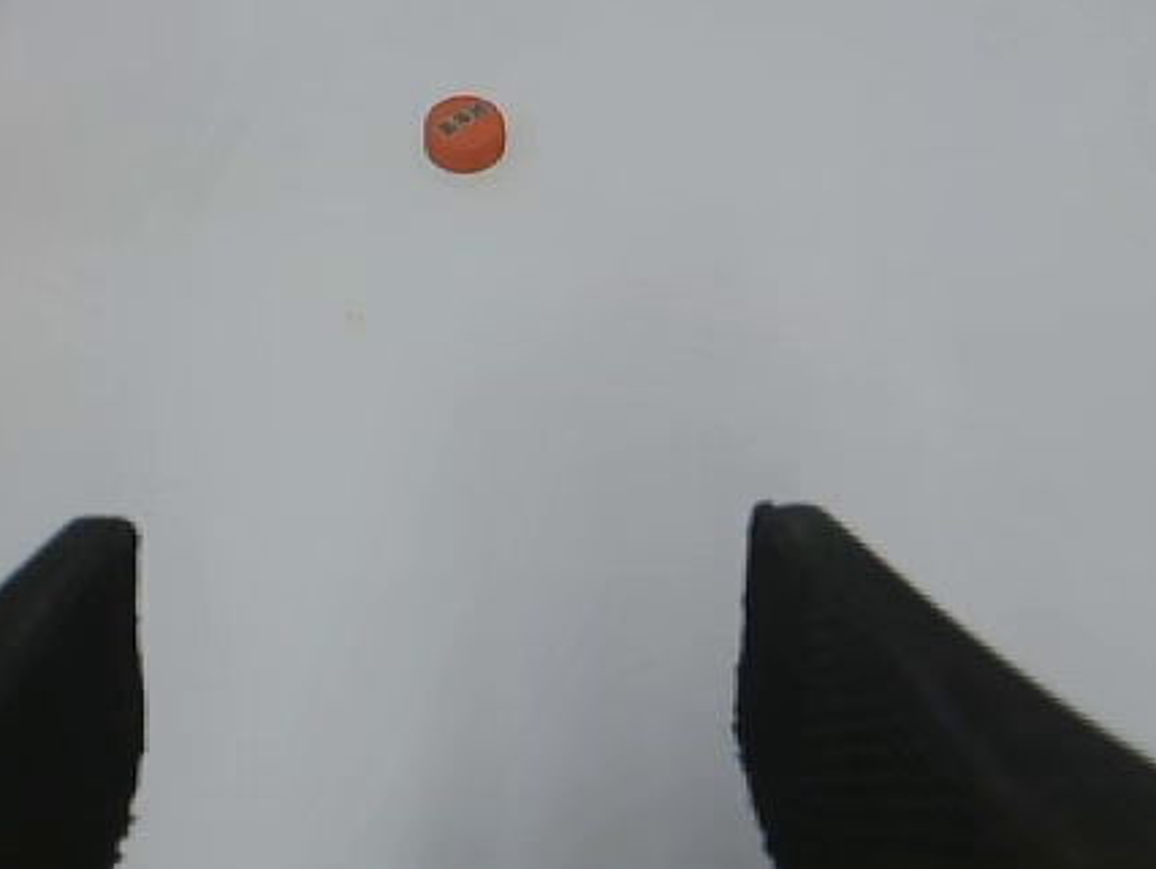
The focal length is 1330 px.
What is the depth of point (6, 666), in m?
0.090
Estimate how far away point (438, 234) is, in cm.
44.6
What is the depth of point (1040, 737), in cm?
8.2
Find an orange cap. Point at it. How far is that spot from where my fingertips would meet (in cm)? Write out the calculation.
Where the fingertips would meet: pixel (446, 614), depth ≈ 12.1 cm
Orange cap: pixel (462, 128), depth ≈ 46.0 cm
Ahead = object depth - fingertip depth = 46.0 - 12.1 = 33.9 cm
Right of the fingertips ≈ 0.2 cm
Down from the fingertips ≈ -9.7 cm
Total distance = sqrt(ahead^2 + right^2 + down^2) = sqrt(33.9^2 + 0.2^2 + (-9.7)^2) = 35.3 cm
